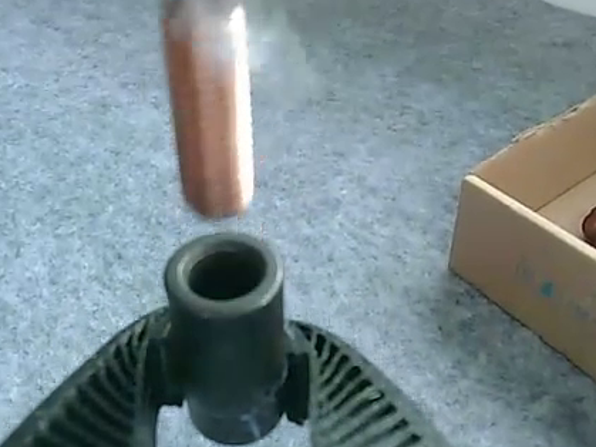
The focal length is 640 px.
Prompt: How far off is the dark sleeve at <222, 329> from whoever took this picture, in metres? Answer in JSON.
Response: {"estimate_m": 0.097}

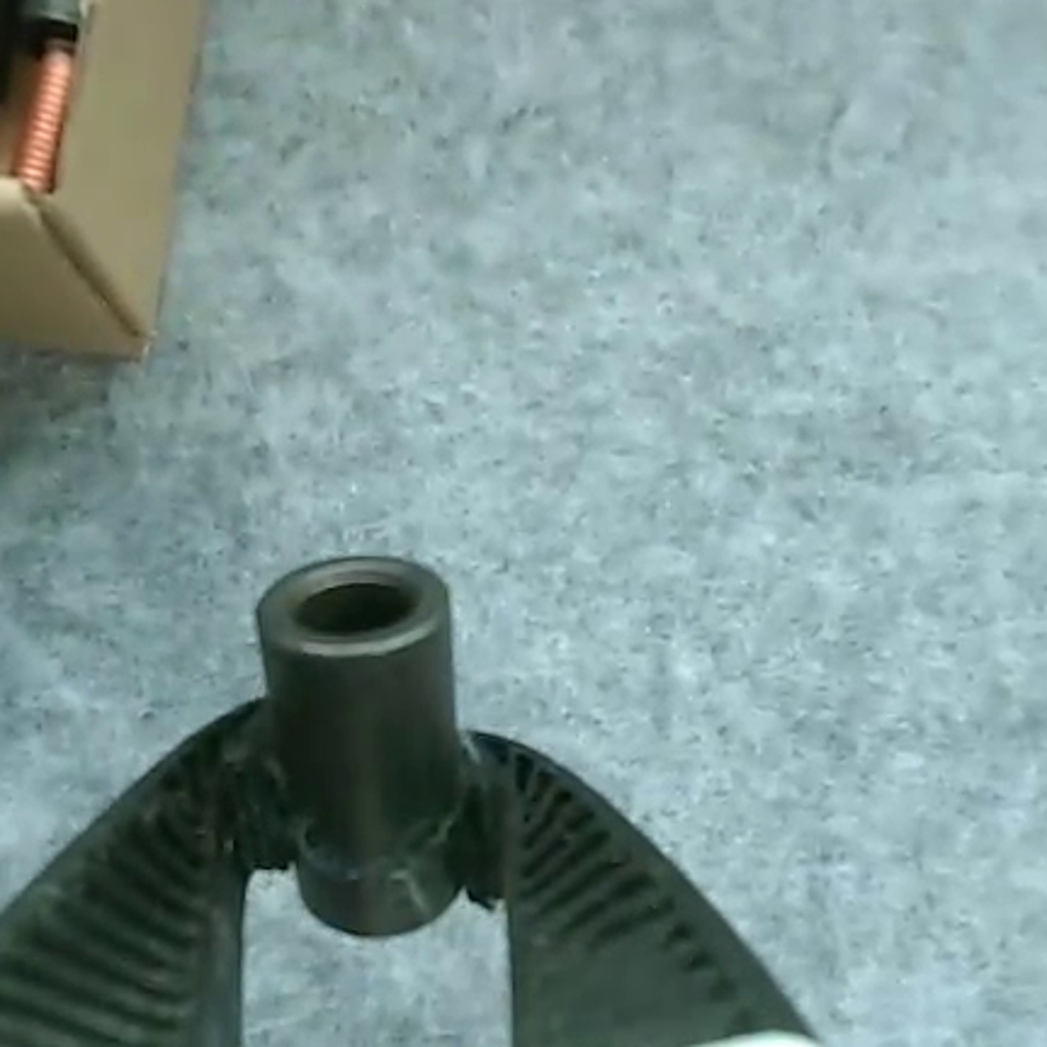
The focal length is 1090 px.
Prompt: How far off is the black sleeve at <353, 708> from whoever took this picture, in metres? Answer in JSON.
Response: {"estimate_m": 0.101}

